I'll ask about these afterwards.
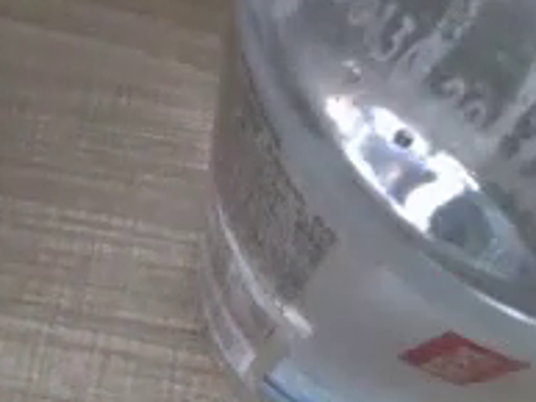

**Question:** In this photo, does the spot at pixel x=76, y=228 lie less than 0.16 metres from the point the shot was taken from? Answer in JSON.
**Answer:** {"value": false}

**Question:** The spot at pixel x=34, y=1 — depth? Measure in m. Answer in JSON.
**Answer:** {"value_m": 0.216}

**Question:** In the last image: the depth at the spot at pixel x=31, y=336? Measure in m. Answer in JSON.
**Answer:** {"value_m": 0.195}

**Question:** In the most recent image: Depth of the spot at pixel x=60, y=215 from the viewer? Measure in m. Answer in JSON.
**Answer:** {"value_m": 0.203}

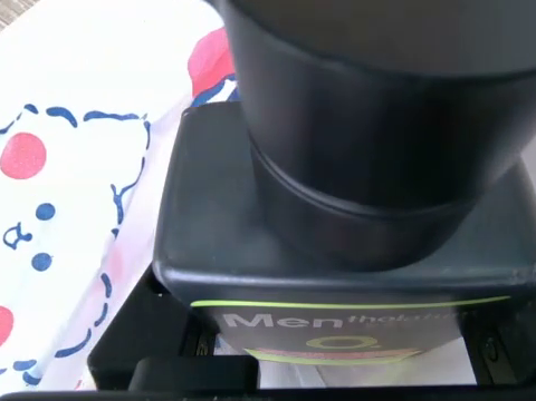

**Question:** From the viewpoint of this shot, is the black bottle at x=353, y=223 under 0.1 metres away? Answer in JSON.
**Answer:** {"value": true}

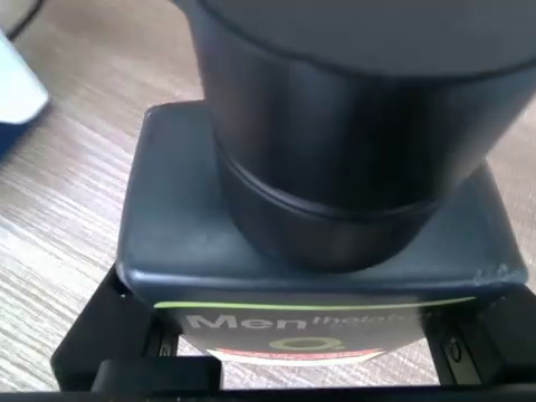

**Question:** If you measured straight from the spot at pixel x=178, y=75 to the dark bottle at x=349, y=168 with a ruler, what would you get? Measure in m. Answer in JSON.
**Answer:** {"value_m": 0.233}

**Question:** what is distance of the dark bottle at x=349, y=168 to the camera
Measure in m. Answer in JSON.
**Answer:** {"value_m": 0.046}

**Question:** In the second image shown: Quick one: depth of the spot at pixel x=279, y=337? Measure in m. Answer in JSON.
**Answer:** {"value_m": 0.096}

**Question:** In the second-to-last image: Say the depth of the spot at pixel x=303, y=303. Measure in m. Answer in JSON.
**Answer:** {"value_m": 0.073}

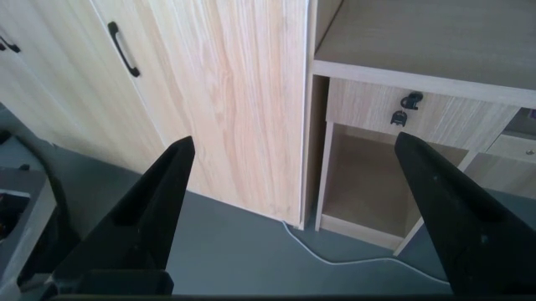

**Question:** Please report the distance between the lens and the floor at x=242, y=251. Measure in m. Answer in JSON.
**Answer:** {"value_m": 0.907}

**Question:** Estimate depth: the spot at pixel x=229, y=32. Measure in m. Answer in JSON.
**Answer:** {"value_m": 0.453}

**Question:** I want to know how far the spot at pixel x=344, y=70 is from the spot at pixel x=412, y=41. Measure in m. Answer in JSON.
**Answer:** {"value_m": 0.139}

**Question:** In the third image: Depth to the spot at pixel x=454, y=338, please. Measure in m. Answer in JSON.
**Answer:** {"value_m": 0.090}

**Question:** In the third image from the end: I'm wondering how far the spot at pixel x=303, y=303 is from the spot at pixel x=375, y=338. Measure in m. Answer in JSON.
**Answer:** {"value_m": 0.036}

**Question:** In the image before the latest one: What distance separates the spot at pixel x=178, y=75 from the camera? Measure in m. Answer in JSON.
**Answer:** {"value_m": 0.251}

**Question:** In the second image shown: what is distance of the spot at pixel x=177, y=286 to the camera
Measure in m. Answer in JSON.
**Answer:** {"value_m": 0.070}

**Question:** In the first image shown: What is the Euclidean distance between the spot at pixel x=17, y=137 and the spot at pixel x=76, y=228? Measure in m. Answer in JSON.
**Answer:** {"value_m": 0.026}

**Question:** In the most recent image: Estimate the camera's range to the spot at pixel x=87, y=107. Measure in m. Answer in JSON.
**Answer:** {"value_m": 0.777}

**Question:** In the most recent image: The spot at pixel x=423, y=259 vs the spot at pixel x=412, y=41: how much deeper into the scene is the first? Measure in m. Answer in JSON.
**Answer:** {"value_m": 0.410}

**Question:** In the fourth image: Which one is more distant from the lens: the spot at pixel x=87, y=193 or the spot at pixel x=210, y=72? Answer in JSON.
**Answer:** {"value": "spot at pixel x=87, y=193"}

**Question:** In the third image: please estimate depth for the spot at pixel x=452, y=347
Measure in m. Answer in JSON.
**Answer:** {"value_m": 0.091}

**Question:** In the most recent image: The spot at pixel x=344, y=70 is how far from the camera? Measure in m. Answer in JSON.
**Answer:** {"value_m": 0.438}

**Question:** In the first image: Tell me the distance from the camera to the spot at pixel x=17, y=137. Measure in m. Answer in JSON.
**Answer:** {"value_m": 0.206}

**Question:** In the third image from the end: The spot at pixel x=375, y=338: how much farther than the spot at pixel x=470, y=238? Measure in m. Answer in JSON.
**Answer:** {"value_m": 0.029}

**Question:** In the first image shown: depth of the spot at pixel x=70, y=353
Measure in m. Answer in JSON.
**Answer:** {"value_m": 0.196}

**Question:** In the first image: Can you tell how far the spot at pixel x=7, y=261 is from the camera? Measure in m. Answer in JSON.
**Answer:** {"value_m": 0.198}

